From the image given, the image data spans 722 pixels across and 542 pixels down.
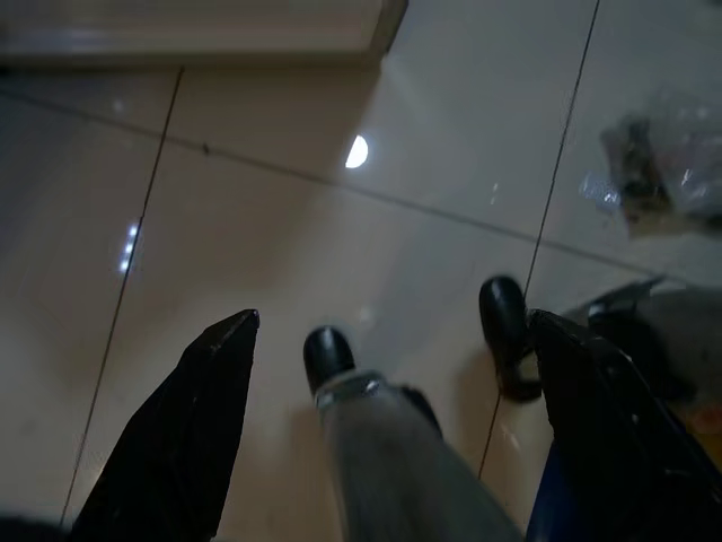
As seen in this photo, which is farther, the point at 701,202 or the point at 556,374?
the point at 701,202

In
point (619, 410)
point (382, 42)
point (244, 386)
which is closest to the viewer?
point (619, 410)

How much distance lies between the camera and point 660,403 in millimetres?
74

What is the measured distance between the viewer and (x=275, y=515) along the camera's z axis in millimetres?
671

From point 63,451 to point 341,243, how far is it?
0.500m

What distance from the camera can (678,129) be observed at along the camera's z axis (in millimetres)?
688

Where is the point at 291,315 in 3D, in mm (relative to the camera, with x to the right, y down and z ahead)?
(-104, 65, 675)

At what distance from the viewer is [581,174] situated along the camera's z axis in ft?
2.387

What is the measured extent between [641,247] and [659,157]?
15.3cm

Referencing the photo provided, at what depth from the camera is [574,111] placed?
726mm

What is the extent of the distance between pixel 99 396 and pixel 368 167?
1.701ft

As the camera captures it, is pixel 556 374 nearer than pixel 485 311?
Yes

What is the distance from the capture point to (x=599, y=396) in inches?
3.12

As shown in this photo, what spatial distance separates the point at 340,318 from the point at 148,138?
0.390 m

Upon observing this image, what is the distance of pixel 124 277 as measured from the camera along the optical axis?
2.149 ft

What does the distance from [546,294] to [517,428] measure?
219 mm

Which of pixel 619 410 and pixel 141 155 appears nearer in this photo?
pixel 619 410

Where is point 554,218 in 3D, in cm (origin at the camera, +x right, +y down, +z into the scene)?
(31.0, -8.6, 72.2)

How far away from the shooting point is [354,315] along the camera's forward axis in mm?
686

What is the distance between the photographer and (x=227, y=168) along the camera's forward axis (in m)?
0.666

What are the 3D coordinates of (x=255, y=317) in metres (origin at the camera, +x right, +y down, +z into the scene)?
(-0.027, 0.012, 0.115)

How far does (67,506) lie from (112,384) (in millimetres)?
187

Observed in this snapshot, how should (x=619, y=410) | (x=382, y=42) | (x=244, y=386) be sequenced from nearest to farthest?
1. (x=619, y=410)
2. (x=244, y=386)
3. (x=382, y=42)
